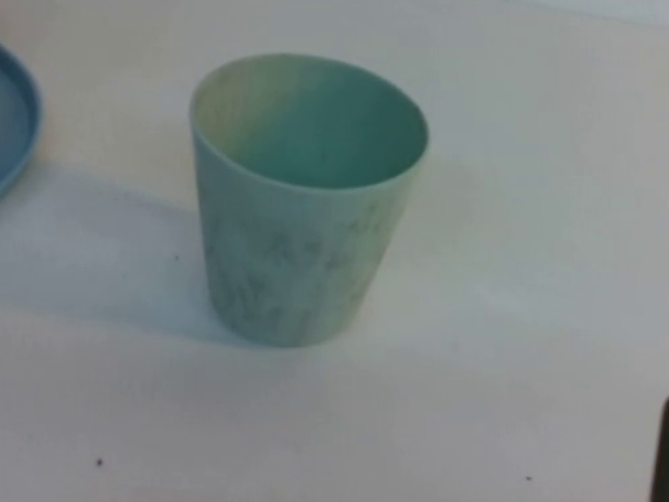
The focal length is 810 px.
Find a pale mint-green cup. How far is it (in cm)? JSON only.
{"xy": [310, 145], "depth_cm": 29.6}
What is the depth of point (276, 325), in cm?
28.4
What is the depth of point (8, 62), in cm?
36.8
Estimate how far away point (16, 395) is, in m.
0.257
